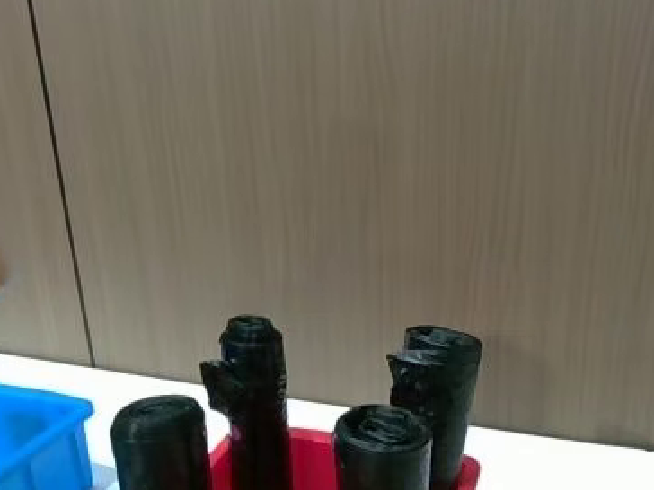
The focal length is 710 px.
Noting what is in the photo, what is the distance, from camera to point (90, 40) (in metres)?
0.669

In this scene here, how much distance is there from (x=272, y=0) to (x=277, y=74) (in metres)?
0.057

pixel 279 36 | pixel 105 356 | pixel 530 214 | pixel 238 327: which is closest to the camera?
pixel 238 327

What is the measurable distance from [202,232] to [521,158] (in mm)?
304

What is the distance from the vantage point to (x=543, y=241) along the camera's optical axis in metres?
0.565

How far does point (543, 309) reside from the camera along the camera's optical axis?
1.902 feet

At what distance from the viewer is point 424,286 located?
61.3cm

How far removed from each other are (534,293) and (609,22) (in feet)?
0.701

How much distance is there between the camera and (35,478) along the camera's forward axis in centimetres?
49.9

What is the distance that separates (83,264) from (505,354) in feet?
1.429

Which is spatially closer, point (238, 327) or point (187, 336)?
point (238, 327)

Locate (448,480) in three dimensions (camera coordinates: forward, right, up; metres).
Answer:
(0.416, 0.074, -0.143)

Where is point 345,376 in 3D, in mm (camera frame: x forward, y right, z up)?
(668, 19, -126)

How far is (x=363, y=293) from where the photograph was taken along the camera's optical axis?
0.637m

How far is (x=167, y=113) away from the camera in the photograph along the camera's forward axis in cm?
66.1

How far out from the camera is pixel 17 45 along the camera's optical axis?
27.48 inches

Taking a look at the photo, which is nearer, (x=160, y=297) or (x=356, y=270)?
(x=356, y=270)

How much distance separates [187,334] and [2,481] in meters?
0.273

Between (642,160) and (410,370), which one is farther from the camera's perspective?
(642,160)

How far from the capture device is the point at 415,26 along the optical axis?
1.832 ft

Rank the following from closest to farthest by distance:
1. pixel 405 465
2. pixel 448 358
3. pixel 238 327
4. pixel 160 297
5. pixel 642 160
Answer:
pixel 405 465 < pixel 448 358 < pixel 238 327 < pixel 642 160 < pixel 160 297

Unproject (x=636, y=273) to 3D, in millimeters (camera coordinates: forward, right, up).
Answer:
(543, 245, -22)

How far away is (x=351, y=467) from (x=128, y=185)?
46.1 cm
